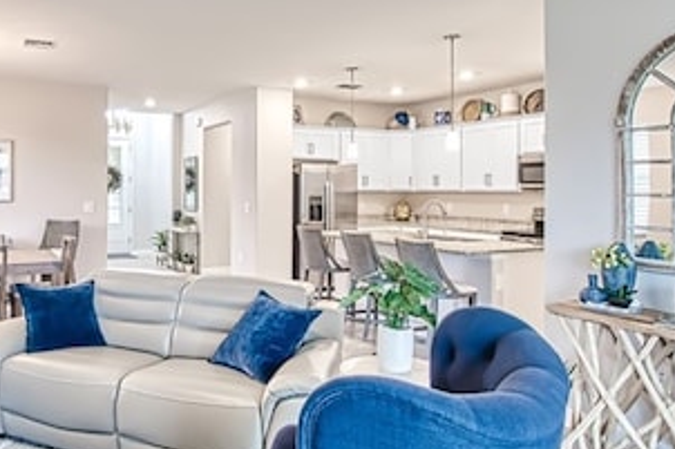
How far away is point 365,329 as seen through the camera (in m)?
5.95

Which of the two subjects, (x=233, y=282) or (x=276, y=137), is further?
(x=276, y=137)

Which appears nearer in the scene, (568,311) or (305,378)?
(305,378)

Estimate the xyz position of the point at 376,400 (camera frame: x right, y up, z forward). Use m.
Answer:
(0.05, -0.26, 1.01)

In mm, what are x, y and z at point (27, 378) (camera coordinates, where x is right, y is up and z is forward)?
(-1555, -775, 3036)

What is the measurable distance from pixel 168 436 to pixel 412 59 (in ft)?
14.3

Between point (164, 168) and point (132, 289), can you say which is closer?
point (132, 289)

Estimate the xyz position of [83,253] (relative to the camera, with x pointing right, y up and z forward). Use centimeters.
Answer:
(-305, -35, 730)

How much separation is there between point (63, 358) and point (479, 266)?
376 cm

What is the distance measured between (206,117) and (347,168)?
2410 millimetres

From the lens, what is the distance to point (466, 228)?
8.32 m

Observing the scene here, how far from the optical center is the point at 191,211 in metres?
10.3

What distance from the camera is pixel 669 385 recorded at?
3.49 metres

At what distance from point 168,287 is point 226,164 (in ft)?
19.3

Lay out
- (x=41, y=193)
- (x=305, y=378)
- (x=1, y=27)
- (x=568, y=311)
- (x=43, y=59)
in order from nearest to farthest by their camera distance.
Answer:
(x=305, y=378) → (x=568, y=311) → (x=1, y=27) → (x=43, y=59) → (x=41, y=193)

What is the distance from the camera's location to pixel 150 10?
13.7ft

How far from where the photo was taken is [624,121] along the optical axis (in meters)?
3.47

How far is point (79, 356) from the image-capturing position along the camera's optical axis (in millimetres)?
3191

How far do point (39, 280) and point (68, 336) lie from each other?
1.98m

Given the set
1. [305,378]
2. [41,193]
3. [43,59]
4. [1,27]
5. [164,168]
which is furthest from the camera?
[164,168]

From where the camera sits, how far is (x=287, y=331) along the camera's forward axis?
10.2 ft

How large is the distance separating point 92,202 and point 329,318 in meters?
4.97

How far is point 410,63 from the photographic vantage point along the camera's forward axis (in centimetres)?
633
